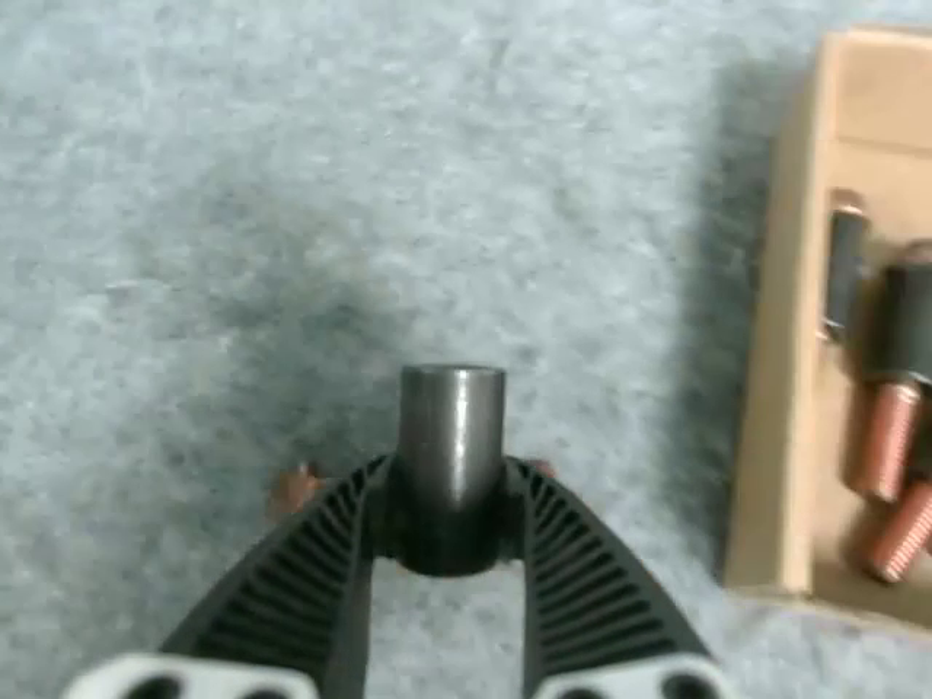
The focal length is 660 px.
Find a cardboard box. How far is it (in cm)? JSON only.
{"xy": [855, 134], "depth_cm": 20.8}
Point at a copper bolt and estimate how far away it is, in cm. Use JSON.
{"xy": [897, 401], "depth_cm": 17.0}
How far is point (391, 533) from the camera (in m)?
0.12
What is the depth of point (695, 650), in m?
0.08
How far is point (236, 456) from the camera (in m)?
0.18
